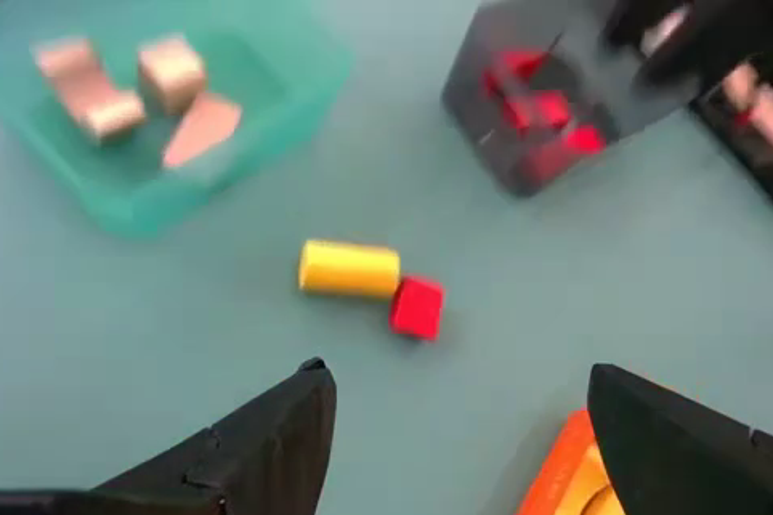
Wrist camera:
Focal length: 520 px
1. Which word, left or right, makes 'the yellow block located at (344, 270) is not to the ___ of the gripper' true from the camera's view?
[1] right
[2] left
[1] right
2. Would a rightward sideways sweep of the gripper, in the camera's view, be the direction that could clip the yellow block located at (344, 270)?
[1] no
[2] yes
[1] no
